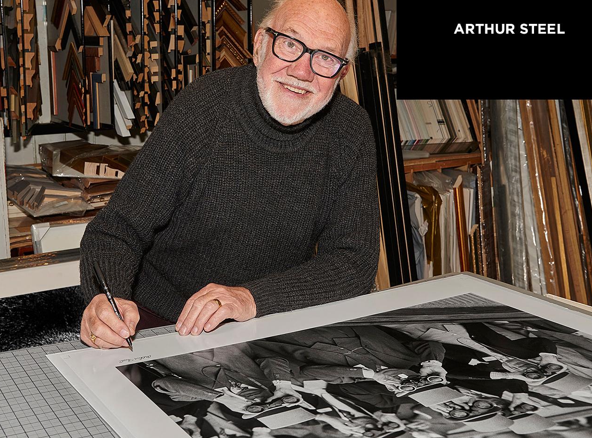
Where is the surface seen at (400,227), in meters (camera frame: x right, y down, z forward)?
(0.40, 0.03, 2.66)

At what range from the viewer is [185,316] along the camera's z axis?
1.10 m

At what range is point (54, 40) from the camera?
2449 millimetres

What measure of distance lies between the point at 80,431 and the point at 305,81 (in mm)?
900

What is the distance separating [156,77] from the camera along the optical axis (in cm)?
248

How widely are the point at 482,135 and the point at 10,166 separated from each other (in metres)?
2.00

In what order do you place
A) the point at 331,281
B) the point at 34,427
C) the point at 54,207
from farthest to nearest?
the point at 54,207
the point at 331,281
the point at 34,427

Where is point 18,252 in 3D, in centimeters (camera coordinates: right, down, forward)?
(-96, 12, 235)

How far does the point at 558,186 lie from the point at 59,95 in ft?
6.67

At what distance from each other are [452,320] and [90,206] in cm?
159

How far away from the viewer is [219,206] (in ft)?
5.09

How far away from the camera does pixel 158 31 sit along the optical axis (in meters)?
2.44

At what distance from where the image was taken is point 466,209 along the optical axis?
3072 millimetres

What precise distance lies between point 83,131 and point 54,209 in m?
0.37

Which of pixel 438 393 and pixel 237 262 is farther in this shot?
pixel 237 262

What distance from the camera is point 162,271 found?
1684 mm

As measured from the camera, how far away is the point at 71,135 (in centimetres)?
283

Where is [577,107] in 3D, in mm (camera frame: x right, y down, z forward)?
(1185, -467, 2884)

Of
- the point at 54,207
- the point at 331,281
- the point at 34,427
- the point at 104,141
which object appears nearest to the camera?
the point at 34,427

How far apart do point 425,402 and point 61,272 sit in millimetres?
896

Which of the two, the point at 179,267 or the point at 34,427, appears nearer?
the point at 34,427

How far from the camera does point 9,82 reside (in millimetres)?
2307

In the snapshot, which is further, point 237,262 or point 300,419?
point 237,262
